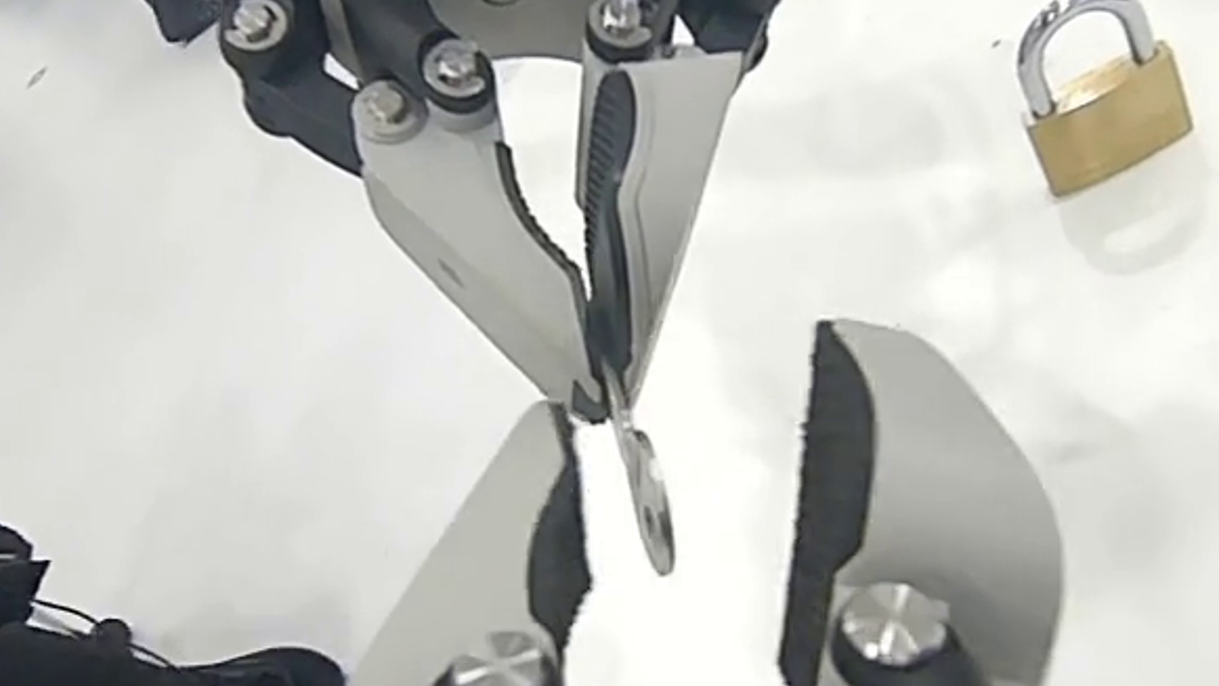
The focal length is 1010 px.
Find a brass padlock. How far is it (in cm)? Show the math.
Pixel: (1113, 112)
Edge pixels: (1029, 109), (1171, 52)
Apparent span = √((1171 - 1029)² + (109 - 52)²) = 153 px
Real span ≈ 4.1 cm
Depth = focal length × real span / apparent span = 1010 × 4.1 / 153 = 27.1 cm
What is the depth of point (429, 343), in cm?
177.6
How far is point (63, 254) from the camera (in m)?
3.01
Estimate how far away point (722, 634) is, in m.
0.30
